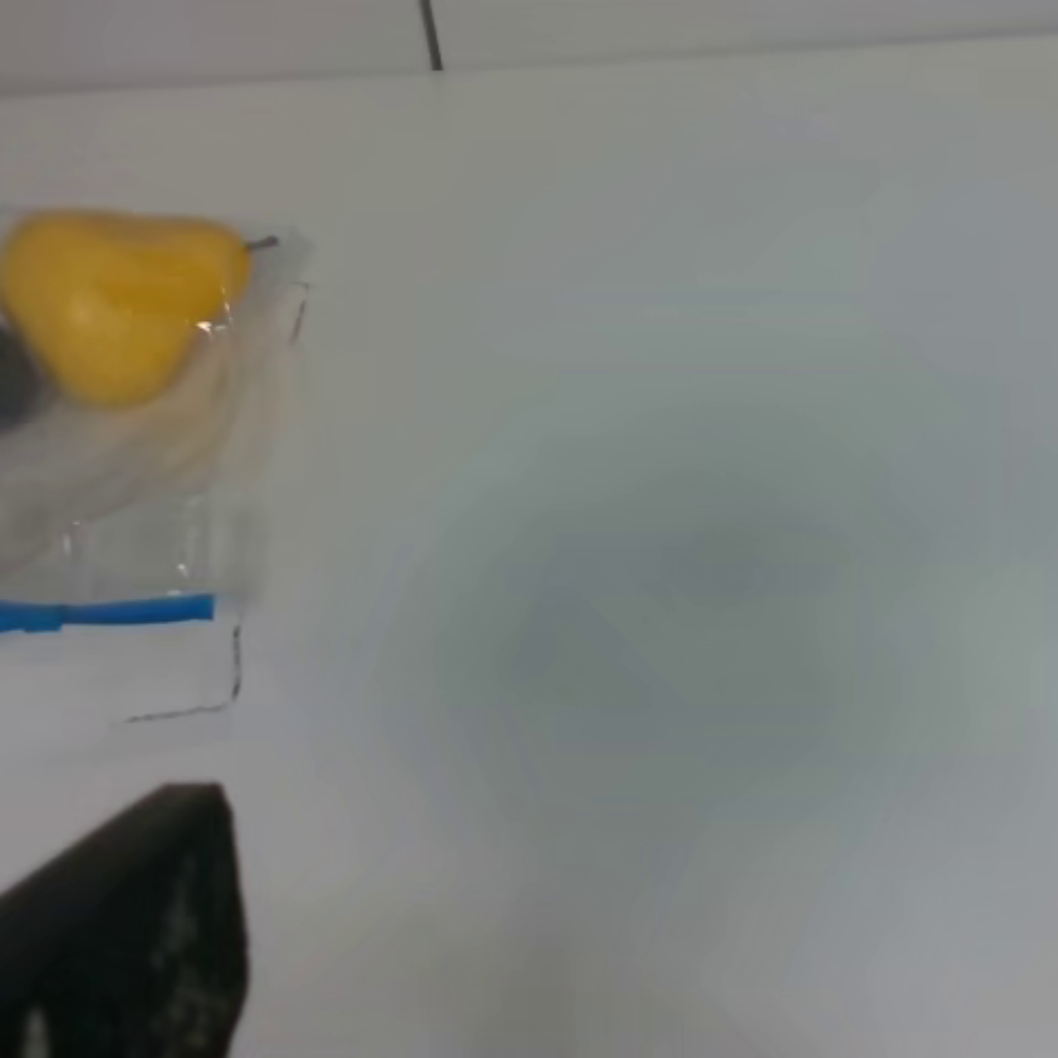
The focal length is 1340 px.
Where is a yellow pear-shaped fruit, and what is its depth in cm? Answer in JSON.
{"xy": [111, 296], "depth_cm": 52.5}
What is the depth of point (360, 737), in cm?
44.5
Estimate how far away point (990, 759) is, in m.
0.43
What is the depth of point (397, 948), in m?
0.40
